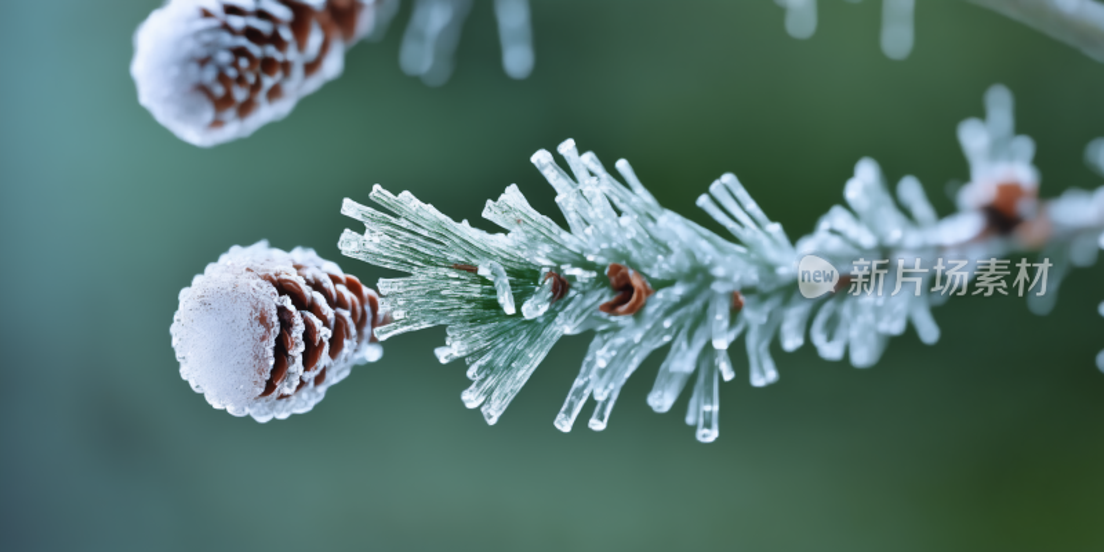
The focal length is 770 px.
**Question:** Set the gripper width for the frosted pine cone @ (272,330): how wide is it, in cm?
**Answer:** 2.6 cm

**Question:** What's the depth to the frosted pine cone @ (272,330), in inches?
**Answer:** 4.5 in

